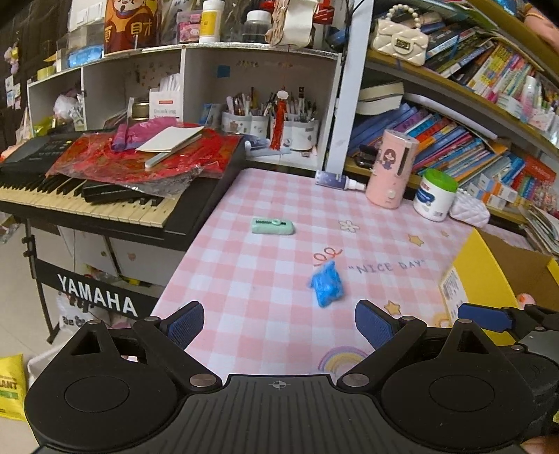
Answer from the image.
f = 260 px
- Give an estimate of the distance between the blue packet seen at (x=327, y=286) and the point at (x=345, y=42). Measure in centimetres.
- 49.8 cm
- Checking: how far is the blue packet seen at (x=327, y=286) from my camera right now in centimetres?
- 31.3 cm
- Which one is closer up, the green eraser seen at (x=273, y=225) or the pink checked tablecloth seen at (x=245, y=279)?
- the pink checked tablecloth
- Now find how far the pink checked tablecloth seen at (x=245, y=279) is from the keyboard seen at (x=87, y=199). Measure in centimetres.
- 34.3 cm
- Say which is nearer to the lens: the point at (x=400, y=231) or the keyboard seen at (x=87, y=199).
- the keyboard seen at (x=87, y=199)
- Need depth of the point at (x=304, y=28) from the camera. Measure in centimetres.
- 37.6 cm
